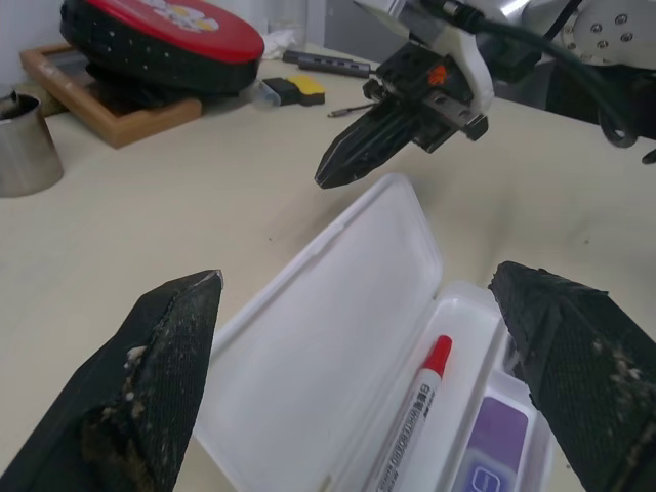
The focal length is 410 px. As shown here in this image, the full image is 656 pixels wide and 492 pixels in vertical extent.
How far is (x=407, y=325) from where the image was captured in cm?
26.2

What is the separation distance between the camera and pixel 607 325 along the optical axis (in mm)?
67

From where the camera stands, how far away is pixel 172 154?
0.441 metres

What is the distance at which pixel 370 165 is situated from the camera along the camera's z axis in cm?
26.5

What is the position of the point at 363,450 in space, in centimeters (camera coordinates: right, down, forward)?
(1.8, 10.4, 20.6)

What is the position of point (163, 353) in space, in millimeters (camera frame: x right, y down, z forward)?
(-27, 17, 67)

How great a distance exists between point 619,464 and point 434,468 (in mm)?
165

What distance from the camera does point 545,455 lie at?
0.712 ft

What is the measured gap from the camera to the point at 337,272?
0.214 metres

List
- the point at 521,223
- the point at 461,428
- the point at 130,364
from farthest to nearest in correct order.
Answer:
the point at 521,223 → the point at 461,428 → the point at 130,364

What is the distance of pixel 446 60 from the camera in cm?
23.3

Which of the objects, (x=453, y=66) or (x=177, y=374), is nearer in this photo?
(x=177, y=374)

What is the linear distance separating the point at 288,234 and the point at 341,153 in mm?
109

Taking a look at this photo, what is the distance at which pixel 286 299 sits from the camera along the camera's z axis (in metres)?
0.187

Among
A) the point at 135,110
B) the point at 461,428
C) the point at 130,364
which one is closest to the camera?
the point at 130,364

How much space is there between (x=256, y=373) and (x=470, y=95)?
199 mm

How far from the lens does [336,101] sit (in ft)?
1.933

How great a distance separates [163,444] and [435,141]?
25.1 centimetres

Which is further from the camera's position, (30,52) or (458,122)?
(30,52)

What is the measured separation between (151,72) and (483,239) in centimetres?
37.9

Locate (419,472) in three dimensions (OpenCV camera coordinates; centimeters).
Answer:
(4.6, 11.3, 20.2)

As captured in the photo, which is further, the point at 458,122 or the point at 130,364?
the point at 458,122

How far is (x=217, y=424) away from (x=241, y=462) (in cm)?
2.1
